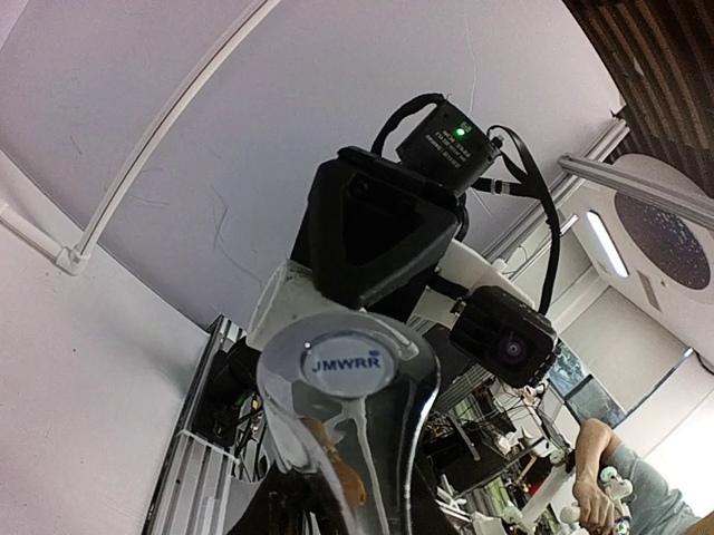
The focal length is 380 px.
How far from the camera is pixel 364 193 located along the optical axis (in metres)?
0.16

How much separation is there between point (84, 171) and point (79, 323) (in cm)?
30.5

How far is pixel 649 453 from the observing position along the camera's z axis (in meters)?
3.00

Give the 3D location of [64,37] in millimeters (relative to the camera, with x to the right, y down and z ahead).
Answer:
(-530, -418, 486)

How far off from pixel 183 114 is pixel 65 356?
430 mm

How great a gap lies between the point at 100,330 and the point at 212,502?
302mm

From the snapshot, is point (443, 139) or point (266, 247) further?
point (266, 247)

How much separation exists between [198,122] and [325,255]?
58.1cm

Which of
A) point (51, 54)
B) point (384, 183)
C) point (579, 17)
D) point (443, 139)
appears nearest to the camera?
point (384, 183)

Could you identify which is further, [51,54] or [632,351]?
[632,351]

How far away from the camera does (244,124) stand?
0.60 metres

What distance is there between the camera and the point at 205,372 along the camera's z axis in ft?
1.95

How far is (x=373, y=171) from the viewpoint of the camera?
0.17 meters

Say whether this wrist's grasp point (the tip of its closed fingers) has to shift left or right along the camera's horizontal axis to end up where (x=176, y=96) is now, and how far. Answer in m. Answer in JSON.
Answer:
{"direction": "left", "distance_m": 0.219}

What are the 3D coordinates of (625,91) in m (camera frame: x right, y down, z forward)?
(1.805, -1.097, 1.844)

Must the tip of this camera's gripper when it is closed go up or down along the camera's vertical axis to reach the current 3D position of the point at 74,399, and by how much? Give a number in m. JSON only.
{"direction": "down", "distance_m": 0.125}

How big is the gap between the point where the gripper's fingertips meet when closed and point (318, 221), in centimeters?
7.7

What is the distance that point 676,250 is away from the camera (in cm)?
216.6

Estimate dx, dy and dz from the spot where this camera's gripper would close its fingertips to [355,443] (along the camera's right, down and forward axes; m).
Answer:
(0.001, -0.023, -0.039)

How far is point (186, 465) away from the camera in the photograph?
1.413ft

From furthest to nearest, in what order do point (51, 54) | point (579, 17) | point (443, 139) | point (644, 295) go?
point (644, 295) > point (579, 17) > point (51, 54) > point (443, 139)

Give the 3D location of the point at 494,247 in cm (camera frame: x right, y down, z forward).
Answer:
(29.0, -2.5, 71.1)

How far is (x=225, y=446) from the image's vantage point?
0.51 m

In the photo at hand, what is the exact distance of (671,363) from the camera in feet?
10.84

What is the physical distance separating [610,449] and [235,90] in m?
1.20

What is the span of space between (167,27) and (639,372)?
527.3cm

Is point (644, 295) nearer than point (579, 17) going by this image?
No
